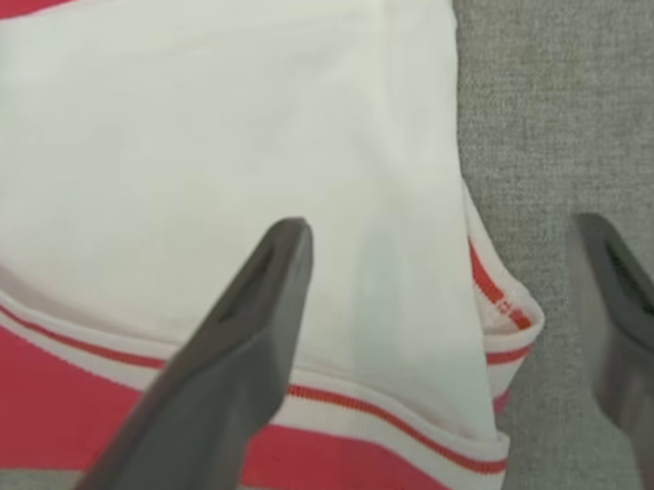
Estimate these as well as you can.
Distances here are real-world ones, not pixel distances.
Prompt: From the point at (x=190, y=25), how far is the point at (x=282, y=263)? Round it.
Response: ~9 centimetres

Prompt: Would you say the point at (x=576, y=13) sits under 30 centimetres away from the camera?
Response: yep

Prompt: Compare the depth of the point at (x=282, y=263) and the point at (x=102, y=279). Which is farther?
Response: the point at (x=102, y=279)

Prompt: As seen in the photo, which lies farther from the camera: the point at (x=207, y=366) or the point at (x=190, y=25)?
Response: the point at (x=190, y=25)

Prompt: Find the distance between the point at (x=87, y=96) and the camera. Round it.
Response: ~16 centimetres

